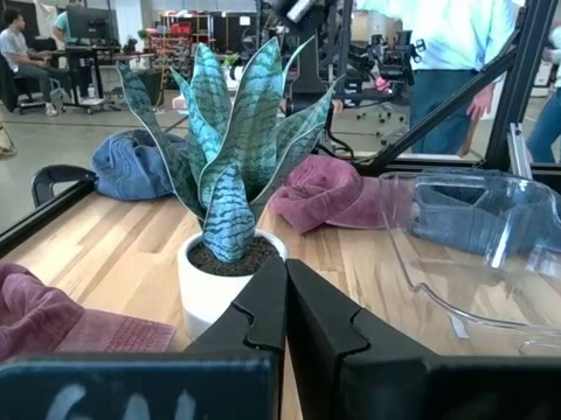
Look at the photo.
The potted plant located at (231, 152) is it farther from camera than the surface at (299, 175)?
No.
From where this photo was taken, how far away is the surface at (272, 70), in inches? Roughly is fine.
8 in.
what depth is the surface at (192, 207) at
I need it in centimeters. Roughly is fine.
29 cm.
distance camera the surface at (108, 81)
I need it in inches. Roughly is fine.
219 in.
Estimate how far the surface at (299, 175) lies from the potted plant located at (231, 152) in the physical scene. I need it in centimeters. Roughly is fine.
43 cm.
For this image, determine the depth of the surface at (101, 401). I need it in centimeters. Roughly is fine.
3 cm.
